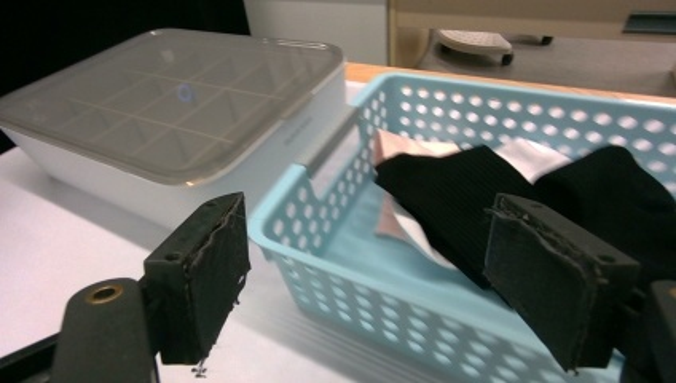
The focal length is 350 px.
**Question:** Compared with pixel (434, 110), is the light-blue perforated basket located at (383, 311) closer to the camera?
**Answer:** yes

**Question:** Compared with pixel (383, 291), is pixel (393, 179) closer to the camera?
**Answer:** no

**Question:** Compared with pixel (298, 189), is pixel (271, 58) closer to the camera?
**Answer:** no

